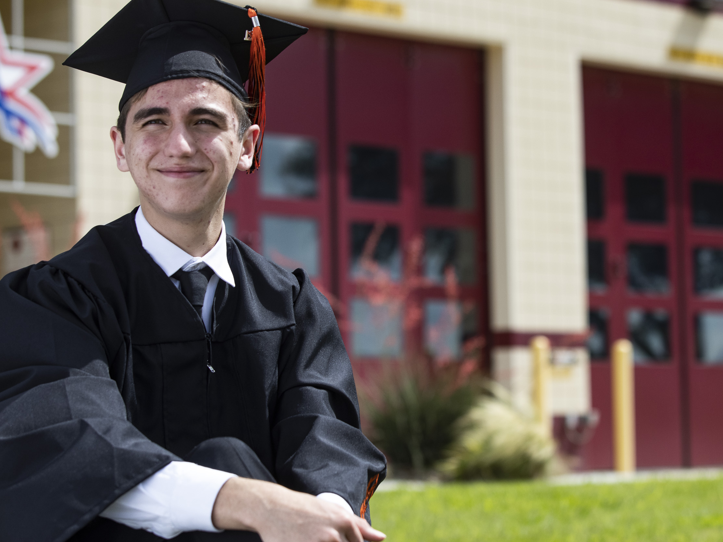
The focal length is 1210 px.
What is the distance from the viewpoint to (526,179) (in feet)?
36.7

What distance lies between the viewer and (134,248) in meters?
2.51

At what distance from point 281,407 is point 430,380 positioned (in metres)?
7.64

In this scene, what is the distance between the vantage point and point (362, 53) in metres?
10.8

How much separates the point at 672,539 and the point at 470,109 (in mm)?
6256

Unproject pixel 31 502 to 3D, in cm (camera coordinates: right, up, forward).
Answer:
(-58, -41, 216)

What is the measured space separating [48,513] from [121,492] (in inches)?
5.2

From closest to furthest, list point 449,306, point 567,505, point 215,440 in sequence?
point 215,440
point 567,505
point 449,306

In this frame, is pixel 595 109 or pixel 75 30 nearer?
pixel 75 30

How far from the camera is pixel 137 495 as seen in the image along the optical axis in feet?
7.13

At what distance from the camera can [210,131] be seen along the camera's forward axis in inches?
102

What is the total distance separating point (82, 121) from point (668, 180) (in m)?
6.04

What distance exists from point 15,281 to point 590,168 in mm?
9854

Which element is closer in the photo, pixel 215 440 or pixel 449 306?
pixel 215 440

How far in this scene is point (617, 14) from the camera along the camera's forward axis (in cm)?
1188

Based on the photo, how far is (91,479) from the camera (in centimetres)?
215

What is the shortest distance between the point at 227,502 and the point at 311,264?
8.33m

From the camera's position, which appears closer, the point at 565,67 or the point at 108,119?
the point at 108,119

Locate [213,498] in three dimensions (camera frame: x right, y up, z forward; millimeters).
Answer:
(-259, -398, 2128)

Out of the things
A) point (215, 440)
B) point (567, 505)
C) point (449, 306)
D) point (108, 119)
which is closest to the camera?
point (215, 440)

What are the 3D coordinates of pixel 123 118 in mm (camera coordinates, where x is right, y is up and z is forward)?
(-519, 332, 2646)

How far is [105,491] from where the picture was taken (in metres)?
2.14

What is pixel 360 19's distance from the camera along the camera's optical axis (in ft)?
34.5
